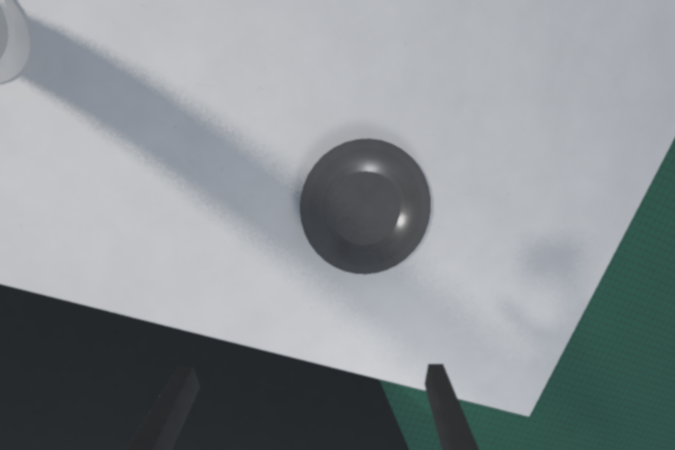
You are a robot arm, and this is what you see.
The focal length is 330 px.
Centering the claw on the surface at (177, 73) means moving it 15 centimeters left and 9 centimeters up.
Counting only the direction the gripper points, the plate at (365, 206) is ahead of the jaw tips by 29 centimeters.
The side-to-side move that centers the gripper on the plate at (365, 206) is 4 centimeters right.
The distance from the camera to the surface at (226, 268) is 38 centimeters.
